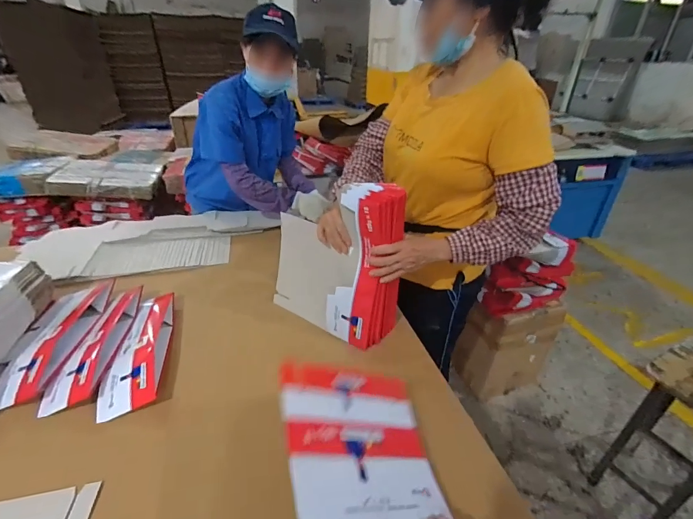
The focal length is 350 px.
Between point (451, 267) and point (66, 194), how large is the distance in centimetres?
228.8

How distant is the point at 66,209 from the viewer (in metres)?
2.192

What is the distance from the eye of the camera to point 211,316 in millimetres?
883

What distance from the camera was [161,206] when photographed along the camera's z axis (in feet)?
7.869

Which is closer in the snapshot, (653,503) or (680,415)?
(653,503)

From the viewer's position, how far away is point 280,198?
1209 mm

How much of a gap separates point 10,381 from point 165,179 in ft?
5.251

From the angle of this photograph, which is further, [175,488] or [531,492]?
[531,492]

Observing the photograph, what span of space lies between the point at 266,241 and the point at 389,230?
0.646 m

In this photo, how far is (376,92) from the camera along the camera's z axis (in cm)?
213.8

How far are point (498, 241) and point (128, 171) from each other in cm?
240.1

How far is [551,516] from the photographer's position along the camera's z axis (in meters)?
1.121

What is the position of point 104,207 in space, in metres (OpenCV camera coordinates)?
(-1.515, -0.326, 2.192)

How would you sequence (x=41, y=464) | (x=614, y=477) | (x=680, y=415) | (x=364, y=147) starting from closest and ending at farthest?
(x=41, y=464) < (x=364, y=147) < (x=614, y=477) < (x=680, y=415)

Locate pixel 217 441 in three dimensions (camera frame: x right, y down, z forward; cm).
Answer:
(-19.4, 27.5, 52.7)

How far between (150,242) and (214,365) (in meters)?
0.600

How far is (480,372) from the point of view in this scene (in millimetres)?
1488

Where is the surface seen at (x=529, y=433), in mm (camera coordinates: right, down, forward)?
(726, 691, 1388)

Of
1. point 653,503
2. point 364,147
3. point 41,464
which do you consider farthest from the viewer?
point 653,503

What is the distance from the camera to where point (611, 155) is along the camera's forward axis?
2.191 m

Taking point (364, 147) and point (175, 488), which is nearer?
point (175, 488)

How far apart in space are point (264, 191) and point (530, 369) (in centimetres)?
134.7

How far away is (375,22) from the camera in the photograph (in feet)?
6.912
